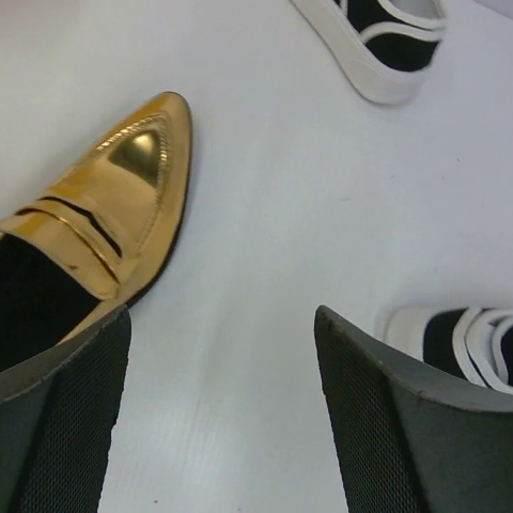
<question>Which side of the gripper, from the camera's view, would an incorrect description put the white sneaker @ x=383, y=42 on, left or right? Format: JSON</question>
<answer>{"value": "left"}</answer>
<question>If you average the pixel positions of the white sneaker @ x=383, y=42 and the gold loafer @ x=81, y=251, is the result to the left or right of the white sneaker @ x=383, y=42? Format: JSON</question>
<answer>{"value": "left"}</answer>
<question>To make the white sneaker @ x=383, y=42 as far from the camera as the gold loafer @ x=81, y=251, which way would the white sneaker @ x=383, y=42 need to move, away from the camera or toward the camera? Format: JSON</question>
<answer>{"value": "toward the camera"}</answer>
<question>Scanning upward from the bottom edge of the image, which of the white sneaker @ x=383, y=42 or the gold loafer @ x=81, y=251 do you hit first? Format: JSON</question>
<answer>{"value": "the gold loafer"}</answer>
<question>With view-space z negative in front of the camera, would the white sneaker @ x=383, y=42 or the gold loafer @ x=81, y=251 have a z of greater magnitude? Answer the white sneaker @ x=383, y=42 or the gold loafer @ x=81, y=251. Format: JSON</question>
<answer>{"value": "the white sneaker"}</answer>
